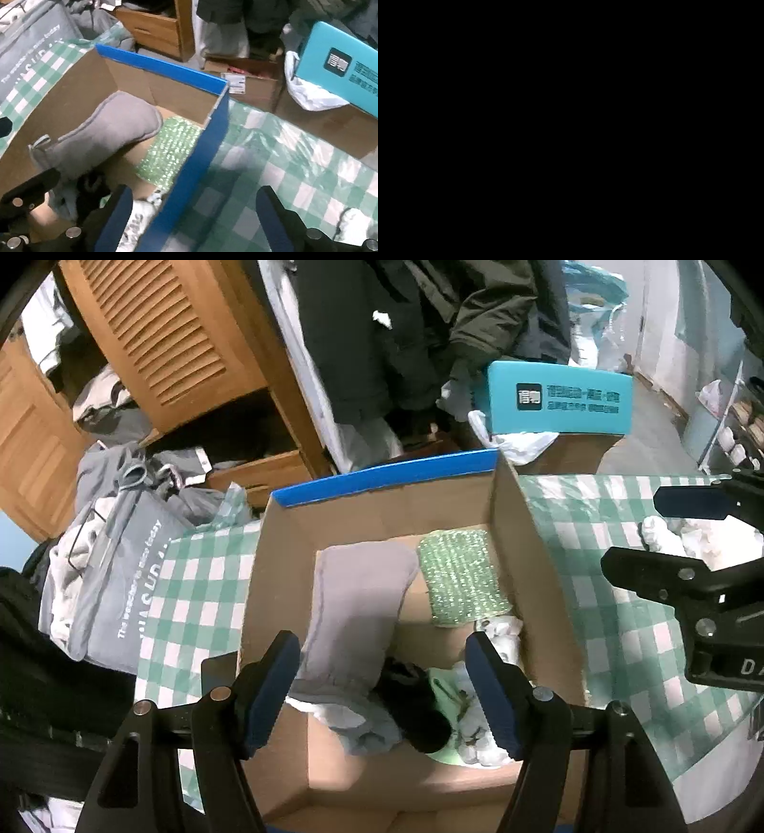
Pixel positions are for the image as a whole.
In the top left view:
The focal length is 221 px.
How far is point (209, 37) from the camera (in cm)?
67.8
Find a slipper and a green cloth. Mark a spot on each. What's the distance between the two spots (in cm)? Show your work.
Slipper: pixel (110, 139), depth ≈ 27.9 cm
Green cloth: pixel (168, 153), depth ≈ 30.0 cm
Gap in the image plane ≈ 7.9 cm
Depth gap = 30.0 - 27.9 = 2.1 cm
Total distance = √(gap in the image plane² + depth gap²) = √(7.9² + 2.1²) = 8.2 cm
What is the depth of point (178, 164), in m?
0.288
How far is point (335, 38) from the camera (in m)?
0.332
